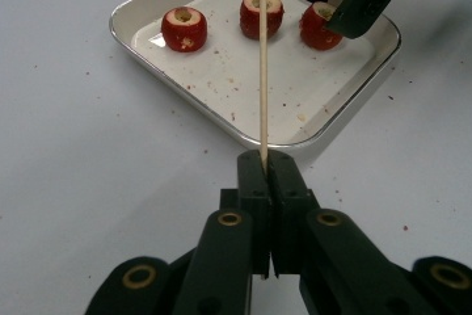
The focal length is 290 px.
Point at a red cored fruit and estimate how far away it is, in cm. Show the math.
Position in the image: (184, 21)
Opposite edges: (161, 29), (206, 29)
Size in pixels = 206 − 161 = 45 px
True size ≈ 2.8 cm
Depth = focal length × true size ÷ size in pixels = 290 × 2.8 ÷ 45 = 18.0 cm
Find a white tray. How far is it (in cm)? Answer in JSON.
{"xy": [323, 82], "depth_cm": 18.3}
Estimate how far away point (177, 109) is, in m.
0.166
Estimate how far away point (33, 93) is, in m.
0.164
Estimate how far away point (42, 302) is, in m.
0.112
